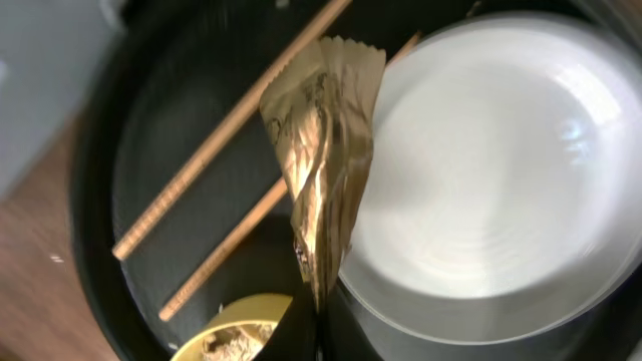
Question: Depth reading at the spot at pixel [489, 206]?
A: 89.7 centimeters B: 42.4 centimeters C: 20.0 centimeters D: 9.5 centimeters
Answer: C

Question: Depth reading at the spot at pixel [422, 115]?
A: 18.8 centimeters B: 9.3 centimeters
Answer: A

Question: Depth reading at the spot at pixel [253, 337]?
A: 80.1 centimeters B: 156.1 centimeters C: 41.1 centimeters D: 21.1 centimeters
Answer: D

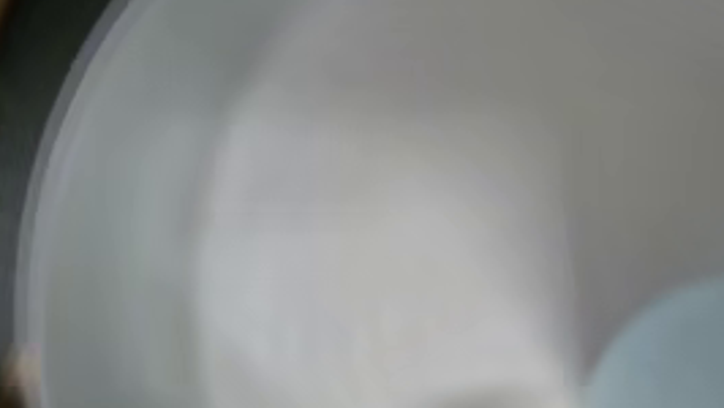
Question: Depth reading at the spot at pixel [276, 257]?
A: 111.4 centimeters B: 19.2 centimeters C: 34.5 centimeters D: 62.0 centimeters
Answer: B

Question: Depth reading at the spot at pixel [477, 398]?
A: 7.1 centimeters B: 17.8 centimeters C: 28.2 centimeters D: 11.2 centimeters
Answer: B

Question: Depth reading at the spot at pixel [494, 28]?
A: 12.4 centimeters B: 18.0 centimeters
Answer: B

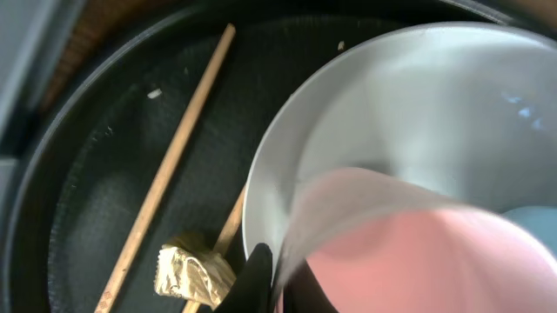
Question: Depth reading at the spot at pixel [285, 186]?
A: 15.5 centimeters B: 10.1 centimeters
Answer: A

Question: Depth reading at the spot at pixel [406, 68]?
A: 8.5 centimeters B: 14.2 centimeters
Answer: B

Question: Depth reading at the spot at pixel [285, 36]?
A: 8.4 centimeters B: 4.7 centimeters C: 15.0 centimeters
Answer: C

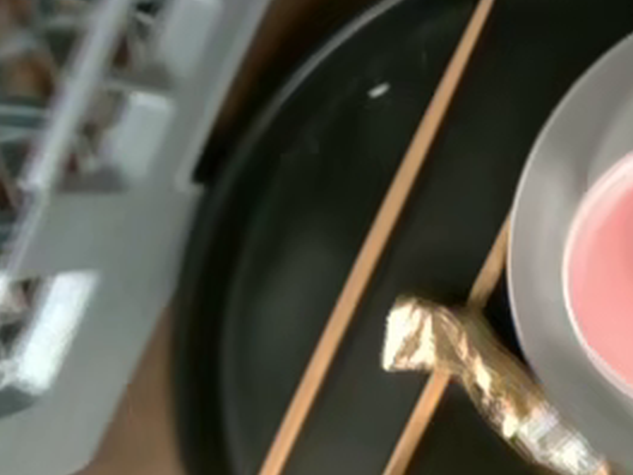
Question: Depth reading at the spot at pixel [531, 231]?
A: 110.8 centimeters B: 14.5 centimeters C: 56.2 centimeters D: 28.5 centimeters
Answer: D

Question: Depth reading at the spot at pixel [435, 32]?
A: 114.0 centimeters B: 58.6 centimeters C: 15.5 centimeters D: 30.1 centimeters
Answer: D

Question: Depth reading at the spot at pixel [519, 73]?
A: 55.5 centimeters B: 29.2 centimeters C: 105.7 centimeters D: 201.3 centimeters
Answer: B

